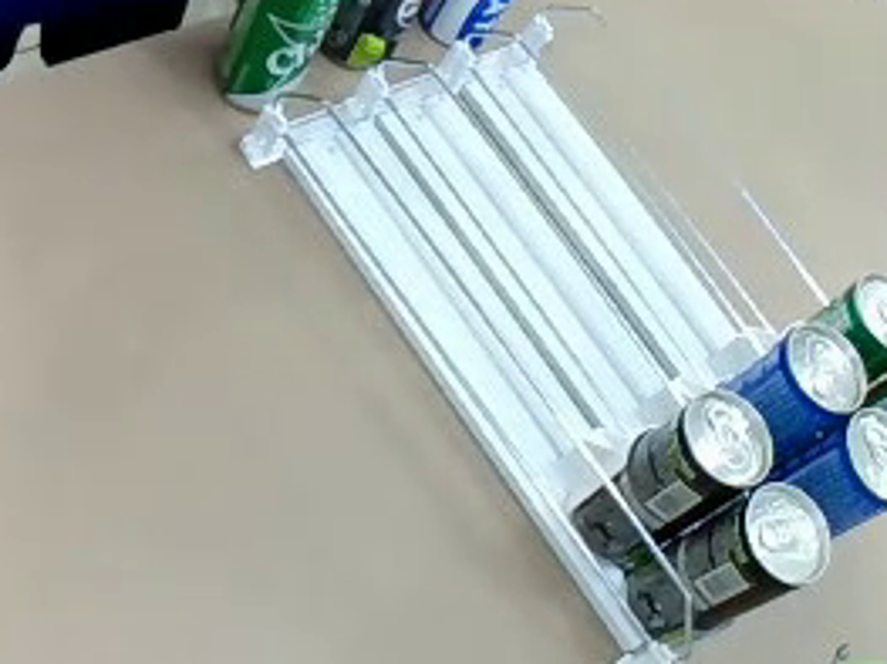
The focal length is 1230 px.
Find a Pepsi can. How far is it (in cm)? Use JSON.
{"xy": [807, 385], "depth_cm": 58.7}
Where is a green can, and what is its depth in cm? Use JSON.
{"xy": [881, 318], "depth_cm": 63.0}
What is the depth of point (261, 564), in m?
0.591
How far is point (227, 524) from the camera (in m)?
0.593
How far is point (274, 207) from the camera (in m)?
0.683
